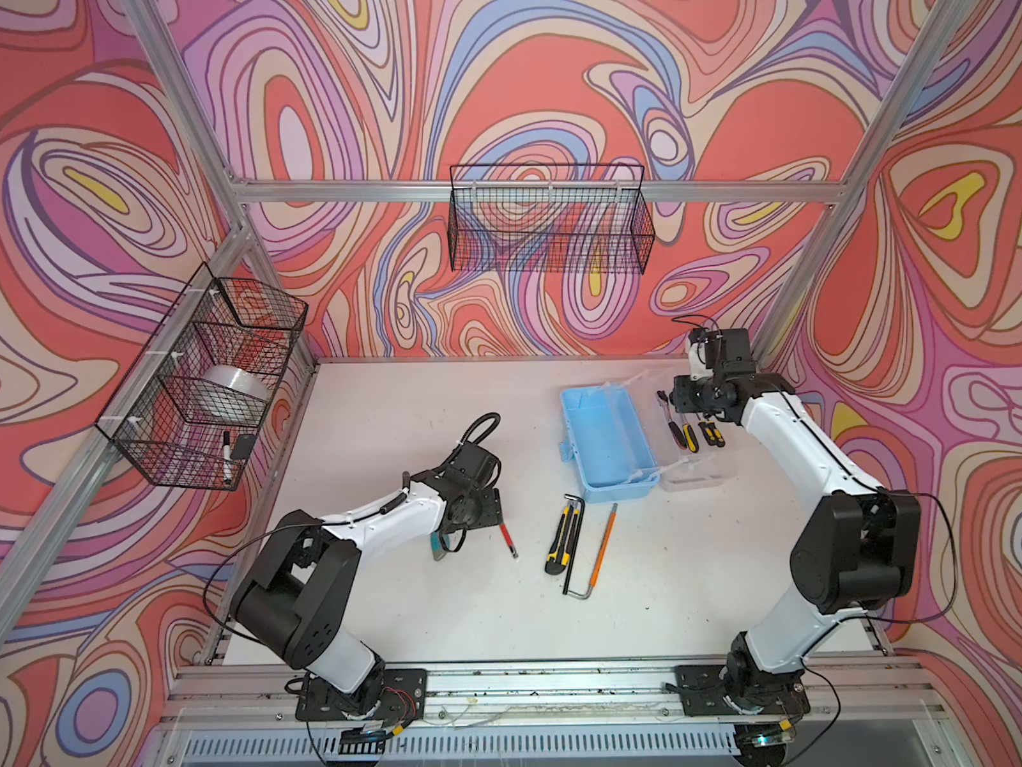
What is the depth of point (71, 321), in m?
0.594
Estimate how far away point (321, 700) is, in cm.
73.5
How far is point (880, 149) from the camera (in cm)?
85.2
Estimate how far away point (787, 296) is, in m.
1.119
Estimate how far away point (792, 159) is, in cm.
91.3
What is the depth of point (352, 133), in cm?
85.8
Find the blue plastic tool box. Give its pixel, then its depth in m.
(610, 457), 1.041 m
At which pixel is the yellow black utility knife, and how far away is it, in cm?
(559, 555), 88.8 cm
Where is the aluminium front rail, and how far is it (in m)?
(903, 707), 0.753 m
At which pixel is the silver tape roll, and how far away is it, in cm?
(223, 379), 74.9 cm
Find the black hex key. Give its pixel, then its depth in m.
(580, 517), 0.948 m
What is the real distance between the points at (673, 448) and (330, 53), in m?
0.918
